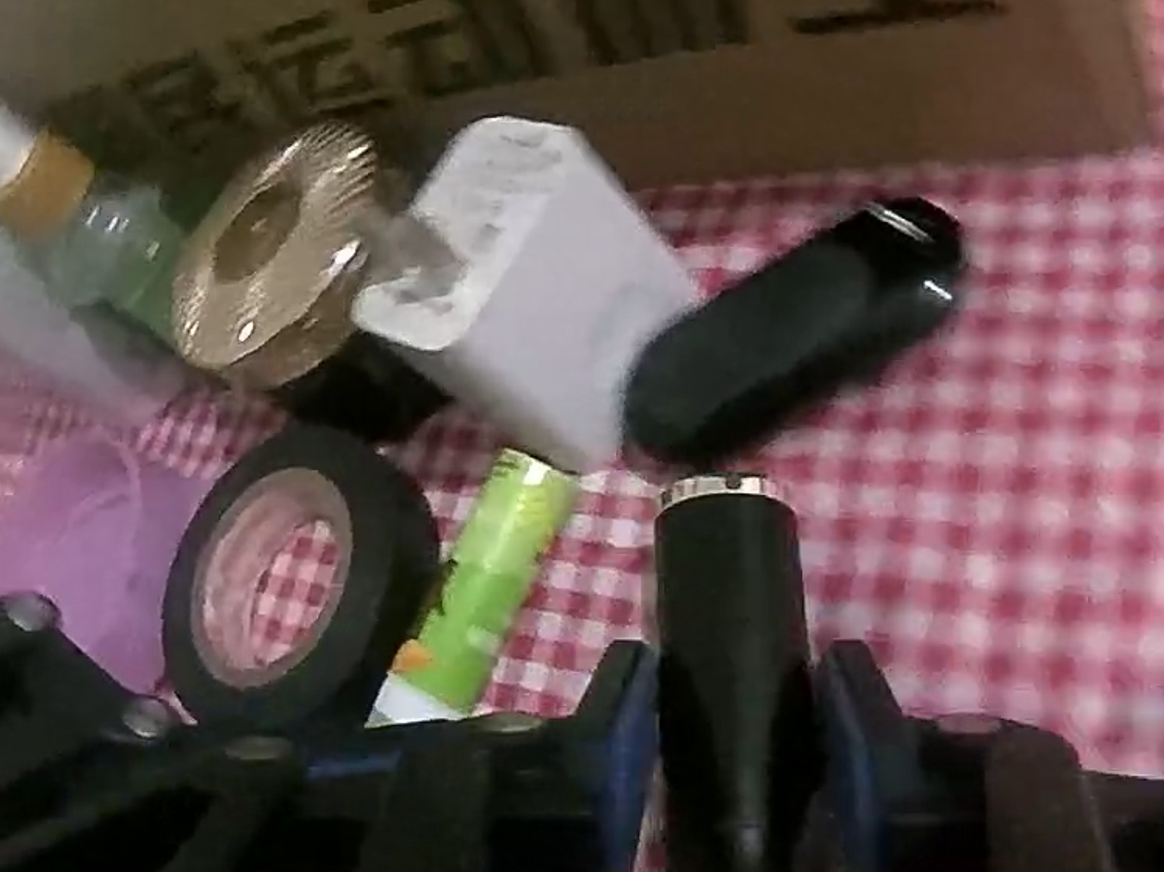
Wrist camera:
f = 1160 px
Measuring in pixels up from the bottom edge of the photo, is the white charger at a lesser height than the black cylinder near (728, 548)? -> no
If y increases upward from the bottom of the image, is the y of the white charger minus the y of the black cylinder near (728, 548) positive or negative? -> positive
